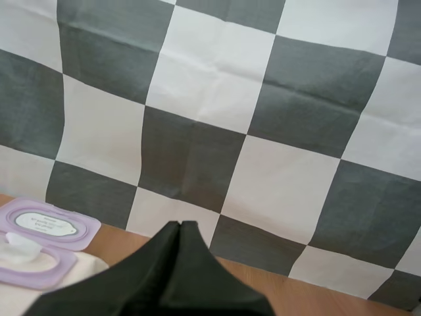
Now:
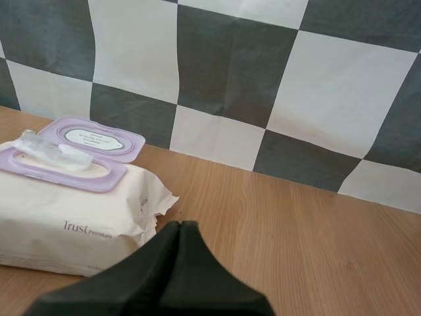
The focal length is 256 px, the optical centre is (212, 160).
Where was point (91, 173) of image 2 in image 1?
[37, 265]
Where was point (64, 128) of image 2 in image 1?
[16, 211]
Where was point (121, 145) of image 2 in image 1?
[75, 230]
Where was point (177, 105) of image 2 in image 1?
[138, 187]
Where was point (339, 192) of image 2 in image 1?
[290, 276]
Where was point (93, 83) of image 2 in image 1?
[56, 161]
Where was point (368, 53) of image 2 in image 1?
[303, 156]
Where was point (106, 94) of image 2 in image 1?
[67, 172]
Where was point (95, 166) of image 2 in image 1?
[43, 256]
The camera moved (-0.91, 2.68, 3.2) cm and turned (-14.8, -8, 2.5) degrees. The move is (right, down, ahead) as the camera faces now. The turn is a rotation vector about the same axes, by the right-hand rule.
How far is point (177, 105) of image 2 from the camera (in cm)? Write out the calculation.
In image 1: (138, 187)
Lens distortion: small
With the camera's turn undone = (138, 187) rotated by (14.8, 8, -2.5) degrees = (175, 123)
Shift in y = 123 - 105 = 18 px
Pixels from centre = 123 - 160 = -37 px
Depth = (focal length * move down - pixels from centre * move ahead) / shift = (256 * 2.68 - (-37) * 3.2) / 18 = (686.08 - (-118.4)) / 18 = 804.48 / 18 = 44.7 cm
